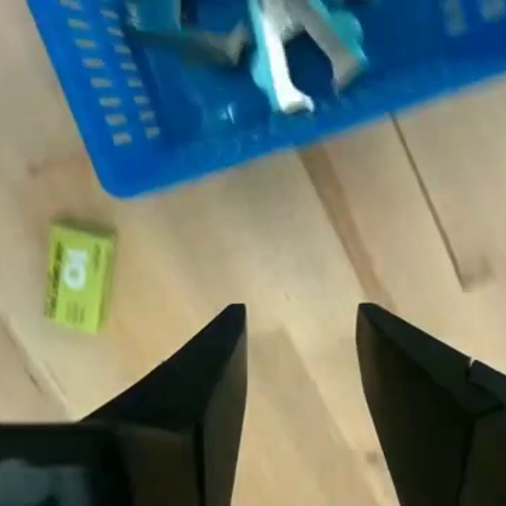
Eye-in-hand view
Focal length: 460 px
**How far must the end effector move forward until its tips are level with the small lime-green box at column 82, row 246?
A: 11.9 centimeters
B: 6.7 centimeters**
A

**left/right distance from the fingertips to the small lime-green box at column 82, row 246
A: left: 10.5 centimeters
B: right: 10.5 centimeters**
A

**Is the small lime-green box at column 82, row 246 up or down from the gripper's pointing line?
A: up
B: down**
B

